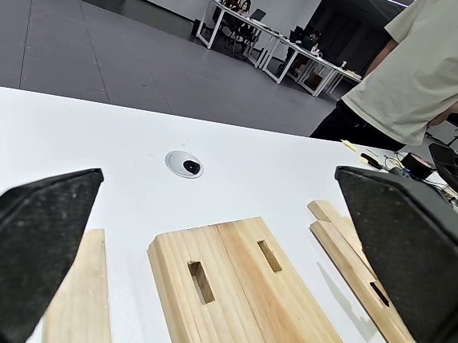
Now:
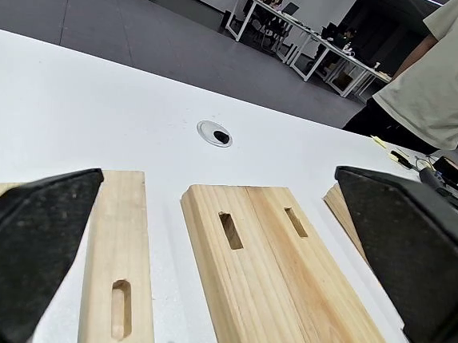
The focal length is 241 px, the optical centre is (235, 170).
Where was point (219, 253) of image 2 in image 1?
[188, 312]
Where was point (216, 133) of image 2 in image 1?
[185, 164]
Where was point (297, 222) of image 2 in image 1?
[271, 255]
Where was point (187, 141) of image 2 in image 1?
[154, 178]
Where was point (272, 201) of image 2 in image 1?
[244, 236]
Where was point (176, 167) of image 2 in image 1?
[142, 211]
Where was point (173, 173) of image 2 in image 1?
[138, 220]
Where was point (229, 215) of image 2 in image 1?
[198, 263]
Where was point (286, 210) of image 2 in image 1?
[259, 243]
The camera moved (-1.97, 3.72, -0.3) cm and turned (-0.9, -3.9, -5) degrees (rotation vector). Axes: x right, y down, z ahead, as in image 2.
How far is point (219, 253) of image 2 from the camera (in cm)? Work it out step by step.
Match in image 1: (188, 312)
Lens distortion: small
Without the rotation = (188, 312) rotated by (0.9, 3.9, 5) degrees = (193, 301)
Disparity in y = 301 - 253 = 48 px
Pixels from centre = 301 - 170 = 131 px
Depth = (focal length * move down - pixels from centre * move ahead) / disparity = (241 * 3.72 - 131 * (-0.3)) / 48 = (896.52 - (-39.3)) / 48 = 935.82 / 48 = 19.5 cm
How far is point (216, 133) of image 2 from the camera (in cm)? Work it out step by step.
Match in image 1: (185, 164)
Lens distortion: small
Without the rotation = (185, 164) rotated by (0.9, 3.9, 5) degrees = (203, 157)
Disparity in y = 157 - 133 = 24 px
Pixels from centre = 157 - 170 = -13 px
Depth = (focal length * move down - pixels from centre * move ahead) / disparity = (241 * 3.72 - (-13) * (-0.3)) / 24 = (896.52 - 3.9) / 24 = 892.62 / 24 = 37.2 cm
